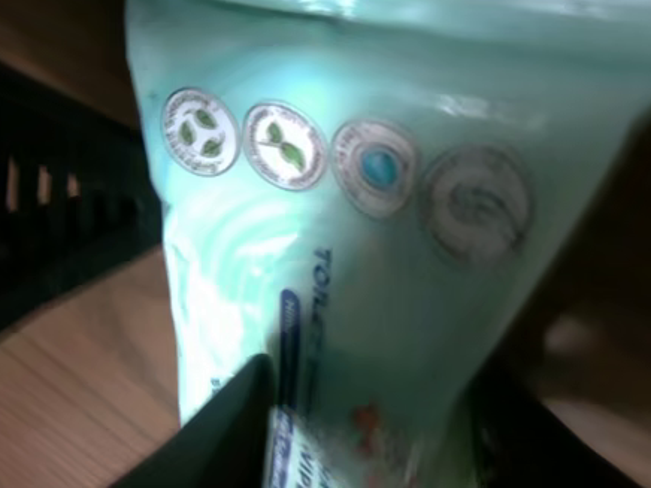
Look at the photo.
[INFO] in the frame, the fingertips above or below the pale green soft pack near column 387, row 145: below
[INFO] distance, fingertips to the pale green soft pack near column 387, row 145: 2.0in
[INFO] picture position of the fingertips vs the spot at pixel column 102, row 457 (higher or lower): higher
